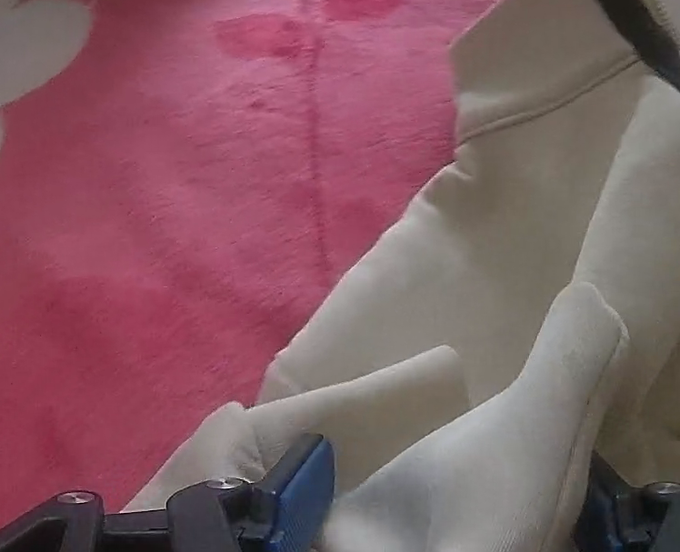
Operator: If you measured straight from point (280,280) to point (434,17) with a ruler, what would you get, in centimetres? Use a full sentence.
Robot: Point (280,280) and point (434,17) are 18.7 cm apart.
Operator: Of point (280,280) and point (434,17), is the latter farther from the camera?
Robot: yes
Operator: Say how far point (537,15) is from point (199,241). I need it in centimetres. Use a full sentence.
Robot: As the crow flies, point (537,15) to point (199,241) is 16.3 cm.
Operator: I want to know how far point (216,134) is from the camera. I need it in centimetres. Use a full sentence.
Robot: The camera sees point (216,134) at a depth of 29.5 cm.
